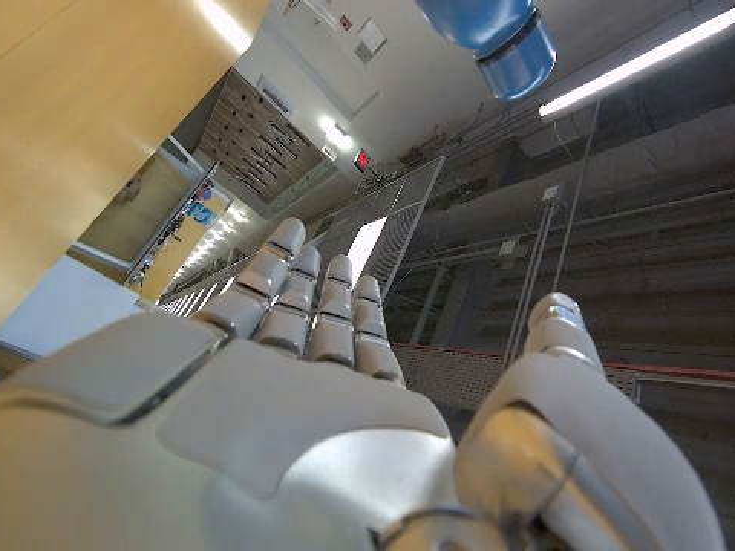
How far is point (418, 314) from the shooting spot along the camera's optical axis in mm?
4122

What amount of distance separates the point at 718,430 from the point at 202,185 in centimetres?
505.5

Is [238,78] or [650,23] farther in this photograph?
[238,78]

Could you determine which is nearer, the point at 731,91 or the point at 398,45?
the point at 731,91

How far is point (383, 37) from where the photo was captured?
4.505 metres

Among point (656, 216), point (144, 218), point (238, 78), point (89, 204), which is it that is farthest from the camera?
point (238, 78)

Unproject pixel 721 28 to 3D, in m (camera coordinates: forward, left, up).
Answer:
(2.223, -2.485, 1.599)

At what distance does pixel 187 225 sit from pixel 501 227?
12.174 ft

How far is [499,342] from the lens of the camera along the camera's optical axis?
3.477 metres

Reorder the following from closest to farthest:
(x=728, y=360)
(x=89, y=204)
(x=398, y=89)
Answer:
(x=89, y=204) < (x=728, y=360) < (x=398, y=89)

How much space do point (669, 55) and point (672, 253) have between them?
4.677 feet

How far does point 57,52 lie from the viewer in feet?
1.685

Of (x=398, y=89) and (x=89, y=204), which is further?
(x=398, y=89)

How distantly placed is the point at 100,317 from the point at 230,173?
3458 mm

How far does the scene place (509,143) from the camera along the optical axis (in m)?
4.590

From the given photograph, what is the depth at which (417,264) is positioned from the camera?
4.204 meters

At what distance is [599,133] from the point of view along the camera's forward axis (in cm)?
357.4

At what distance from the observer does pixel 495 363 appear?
225.8cm

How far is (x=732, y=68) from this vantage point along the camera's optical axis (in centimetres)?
273.5

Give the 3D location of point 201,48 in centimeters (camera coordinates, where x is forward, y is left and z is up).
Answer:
(101.0, 46.0, 58.9)

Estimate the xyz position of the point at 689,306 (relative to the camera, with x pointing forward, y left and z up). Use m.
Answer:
(2.406, -2.473, -0.222)

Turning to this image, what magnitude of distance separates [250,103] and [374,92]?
235.1 centimetres

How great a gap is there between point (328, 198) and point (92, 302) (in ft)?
12.490
